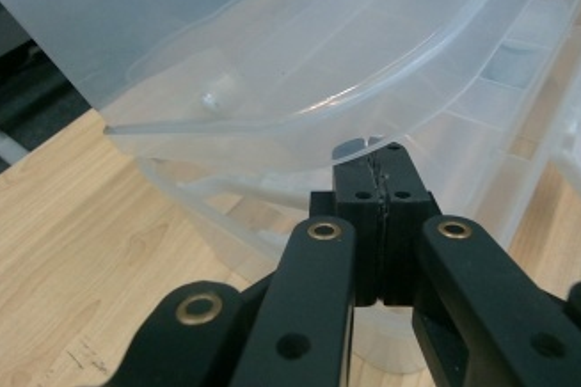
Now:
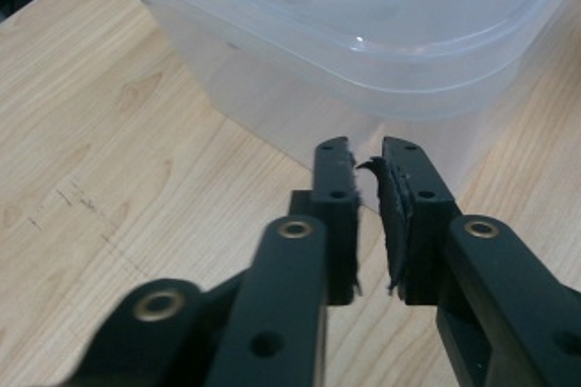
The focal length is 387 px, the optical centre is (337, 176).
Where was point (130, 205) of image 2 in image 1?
hidden
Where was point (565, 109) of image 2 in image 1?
[523, 257]
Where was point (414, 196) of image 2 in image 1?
on the gripper
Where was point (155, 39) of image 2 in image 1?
[160, 188]
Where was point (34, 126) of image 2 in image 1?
[43, 281]
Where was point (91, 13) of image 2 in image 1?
[97, 160]
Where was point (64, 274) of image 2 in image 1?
out of view
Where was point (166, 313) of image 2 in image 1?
on the gripper
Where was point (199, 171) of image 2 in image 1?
hidden
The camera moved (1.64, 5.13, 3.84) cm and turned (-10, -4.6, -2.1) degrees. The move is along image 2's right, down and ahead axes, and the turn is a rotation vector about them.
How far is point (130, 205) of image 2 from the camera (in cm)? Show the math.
Match in image 1: hidden, so can't triangulate
Estimated depth ≈ 21.7 cm
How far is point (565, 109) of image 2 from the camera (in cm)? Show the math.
Match in image 1: (523, 257)
Lens distortion: small
Without the rotation = (523, 257) rotated by (10, 4.6, 2.1) degrees = (556, 198)
Shift in y = 198 − 109 = 89 px
Pixels from centre = 198 − 176 = 22 px
Depth = (focal length × move down − pixels from centre × move ahead) ÷ shift = (387 × 5.13 − 22 × 3.84) ÷ 89 = (1985.31 − 84.48) ÷ 89 = 1900.83 ÷ 89 = 21.4 cm
